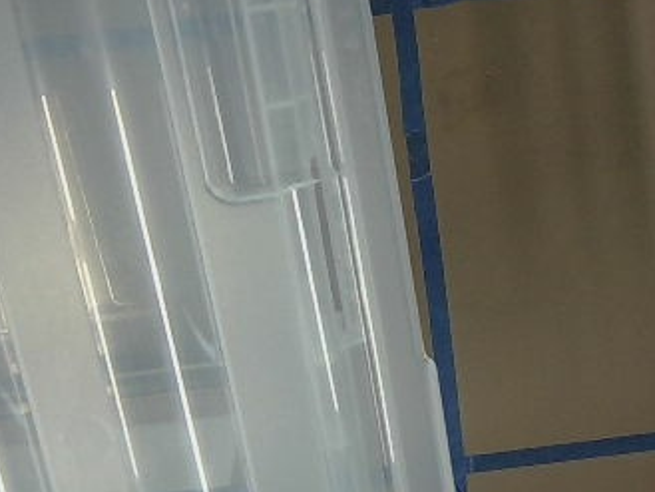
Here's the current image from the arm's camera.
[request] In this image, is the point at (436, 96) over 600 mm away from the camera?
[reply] no
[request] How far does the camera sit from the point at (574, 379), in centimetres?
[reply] 46.7 cm
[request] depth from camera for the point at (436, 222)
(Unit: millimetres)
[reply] 449 mm
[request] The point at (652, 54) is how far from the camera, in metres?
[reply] 0.420 m
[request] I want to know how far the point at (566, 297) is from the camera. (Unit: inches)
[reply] 17.9 in
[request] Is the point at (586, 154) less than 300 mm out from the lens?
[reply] no
